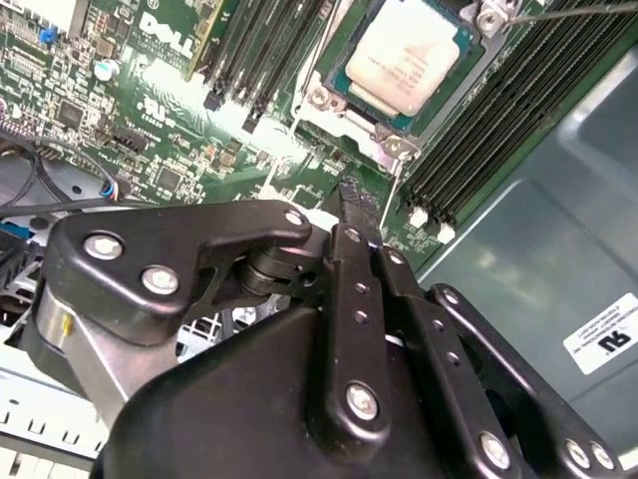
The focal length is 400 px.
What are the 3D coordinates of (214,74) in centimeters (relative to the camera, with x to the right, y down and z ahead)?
(-4.9, -7.8, 18.9)

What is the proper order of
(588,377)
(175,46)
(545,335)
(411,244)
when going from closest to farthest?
(588,377) → (545,335) → (175,46) → (411,244)

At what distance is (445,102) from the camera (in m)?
0.20

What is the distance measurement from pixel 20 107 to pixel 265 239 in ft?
0.62

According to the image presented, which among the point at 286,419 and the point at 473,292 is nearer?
the point at 286,419

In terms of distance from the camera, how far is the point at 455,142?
0.21 metres

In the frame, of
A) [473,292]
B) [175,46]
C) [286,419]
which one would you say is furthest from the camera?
[473,292]

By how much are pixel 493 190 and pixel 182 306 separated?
20.6 centimetres

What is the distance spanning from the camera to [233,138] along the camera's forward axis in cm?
21.4

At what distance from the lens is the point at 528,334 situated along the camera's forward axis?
0.549 ft

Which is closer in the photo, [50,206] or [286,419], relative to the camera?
[286,419]

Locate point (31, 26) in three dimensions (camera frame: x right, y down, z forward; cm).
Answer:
(-13.5, -10.0, 18.5)

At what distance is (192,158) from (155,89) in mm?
40

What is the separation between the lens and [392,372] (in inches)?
3.27

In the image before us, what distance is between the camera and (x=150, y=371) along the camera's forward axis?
0.07 meters

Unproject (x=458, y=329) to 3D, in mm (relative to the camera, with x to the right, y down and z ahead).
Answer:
(39, 26, 110)

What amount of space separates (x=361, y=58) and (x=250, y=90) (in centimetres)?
5.6

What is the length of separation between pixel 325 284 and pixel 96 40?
177 millimetres

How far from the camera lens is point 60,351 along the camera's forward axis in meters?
0.07

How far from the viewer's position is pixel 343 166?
22.3 centimetres

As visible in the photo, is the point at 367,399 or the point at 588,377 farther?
the point at 588,377

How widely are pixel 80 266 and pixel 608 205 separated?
18.9cm

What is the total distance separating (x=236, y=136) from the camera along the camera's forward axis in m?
0.21
